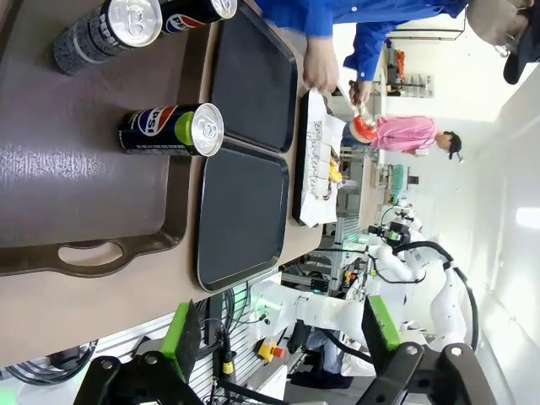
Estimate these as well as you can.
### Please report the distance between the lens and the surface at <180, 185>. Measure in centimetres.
Around 40.3 centimetres.

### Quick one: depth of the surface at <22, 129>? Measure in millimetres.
Around 209 millimetres.

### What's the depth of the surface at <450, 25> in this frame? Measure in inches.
Around 129.4 inches.

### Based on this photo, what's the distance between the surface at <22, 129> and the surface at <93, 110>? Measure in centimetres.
Around 8.7 centimetres.

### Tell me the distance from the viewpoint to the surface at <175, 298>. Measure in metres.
Around 0.439 metres.

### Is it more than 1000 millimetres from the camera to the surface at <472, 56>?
Yep.

